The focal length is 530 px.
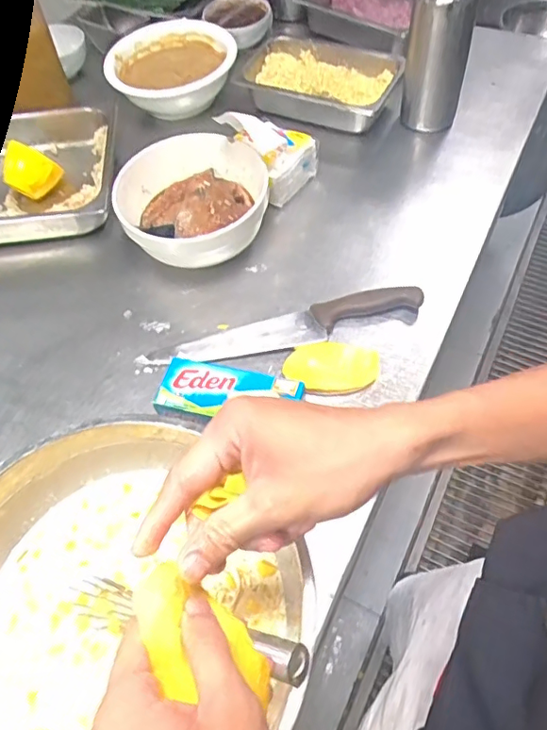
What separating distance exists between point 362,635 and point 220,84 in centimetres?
114.6

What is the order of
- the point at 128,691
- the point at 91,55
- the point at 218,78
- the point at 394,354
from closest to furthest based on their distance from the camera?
1. the point at 128,691
2. the point at 394,354
3. the point at 218,78
4. the point at 91,55

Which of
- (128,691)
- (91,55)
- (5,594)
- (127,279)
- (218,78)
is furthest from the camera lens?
(91,55)

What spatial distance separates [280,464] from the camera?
270mm

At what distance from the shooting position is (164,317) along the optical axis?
0.700 m

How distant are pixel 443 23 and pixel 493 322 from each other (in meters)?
1.011

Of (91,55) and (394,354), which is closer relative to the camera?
(394,354)

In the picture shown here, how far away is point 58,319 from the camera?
0.709 m

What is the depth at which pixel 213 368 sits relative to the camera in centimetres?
59.3

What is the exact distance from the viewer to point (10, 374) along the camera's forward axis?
662 mm

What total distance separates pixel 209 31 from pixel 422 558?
1.178 metres

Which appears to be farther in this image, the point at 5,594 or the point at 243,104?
the point at 243,104

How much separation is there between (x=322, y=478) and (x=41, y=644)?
33.0cm

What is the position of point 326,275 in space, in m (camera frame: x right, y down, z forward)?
(0.073, -0.121, 0.725)

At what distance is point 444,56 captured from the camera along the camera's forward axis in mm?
773

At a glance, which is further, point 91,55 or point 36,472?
point 91,55

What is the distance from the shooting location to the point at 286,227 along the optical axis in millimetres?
772

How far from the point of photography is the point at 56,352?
2.229 feet

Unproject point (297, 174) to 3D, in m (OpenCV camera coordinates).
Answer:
(0.035, -0.279, 0.779)

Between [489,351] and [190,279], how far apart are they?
109.7 centimetres

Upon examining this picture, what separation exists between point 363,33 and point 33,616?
1004 mm

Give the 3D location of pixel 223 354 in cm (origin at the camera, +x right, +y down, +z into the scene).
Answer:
(-6.3, -1.4, 67.0)

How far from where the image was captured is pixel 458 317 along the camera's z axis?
5.140 ft
